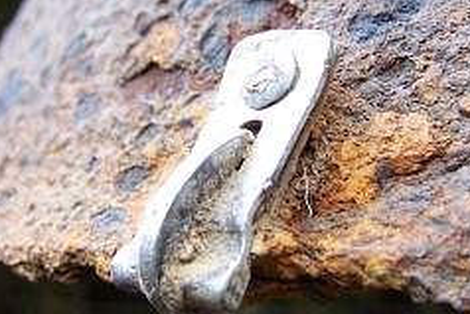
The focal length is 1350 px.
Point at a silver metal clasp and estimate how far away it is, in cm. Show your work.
Position in the image: (226, 180)
Opposite edges: (158, 311), (305, 30)
Size in pixels = sqrt((305 - 158)**2 + (311 - 30)**2) = 317 px
True size ~ 4.2 cm
Depth = focal length * true size / size in pixels = 1350 * 4.2 / 317 = 17.9 cm
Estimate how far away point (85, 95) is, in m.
0.23
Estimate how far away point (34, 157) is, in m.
0.23
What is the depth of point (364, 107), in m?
0.19
